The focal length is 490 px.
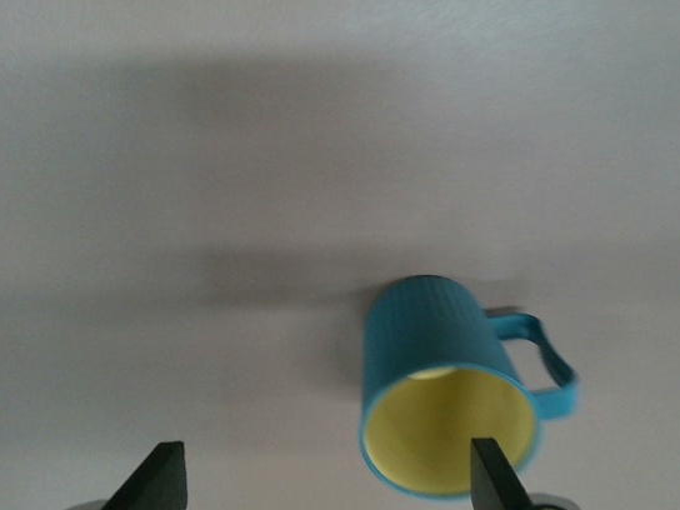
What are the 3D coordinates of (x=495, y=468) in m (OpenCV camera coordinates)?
(0.041, 0.057, 0.124)

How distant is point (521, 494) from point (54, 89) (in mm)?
276

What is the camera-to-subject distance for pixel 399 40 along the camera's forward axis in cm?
23.8

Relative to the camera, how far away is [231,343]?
0.308 m

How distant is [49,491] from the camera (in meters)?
0.363

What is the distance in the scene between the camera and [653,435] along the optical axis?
325 mm

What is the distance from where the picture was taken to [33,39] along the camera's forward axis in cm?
24.6

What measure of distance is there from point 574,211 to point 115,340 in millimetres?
289

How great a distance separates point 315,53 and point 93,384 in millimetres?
254

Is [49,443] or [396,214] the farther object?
[49,443]

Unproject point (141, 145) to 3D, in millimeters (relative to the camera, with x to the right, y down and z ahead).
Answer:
(-105, -58, 263)

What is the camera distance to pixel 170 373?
12.52 inches

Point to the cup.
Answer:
[445, 396]

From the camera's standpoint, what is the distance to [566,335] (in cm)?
29.7

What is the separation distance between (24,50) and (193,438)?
25.3 centimetres

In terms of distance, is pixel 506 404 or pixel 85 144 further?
pixel 85 144

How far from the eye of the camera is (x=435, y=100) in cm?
24.8

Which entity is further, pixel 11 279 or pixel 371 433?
pixel 11 279
